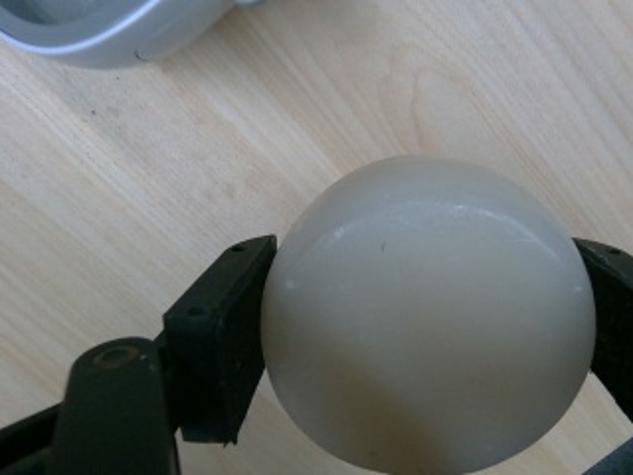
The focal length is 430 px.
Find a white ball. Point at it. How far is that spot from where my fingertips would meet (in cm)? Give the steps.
Where the fingertips would meet: pixel (414, 270), depth: about 11.2 cm
White ball: pixel (430, 301), depth: about 7.7 cm
Ahead = object depth - fingertip depth = 7.7 - 11.2 = -3.5 cm
Right of the fingertips: about 0.0 cm
Down from the fingertips: about 0.3 cm
Straight-line distance = sqrt(ahead^2 + right^2 + down^2) = sqrt((-3.5)^2 + 0.0^2 + 0.3^2) = 3.5 cm
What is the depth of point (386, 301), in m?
0.077
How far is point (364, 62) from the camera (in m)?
0.167
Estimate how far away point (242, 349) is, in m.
0.077
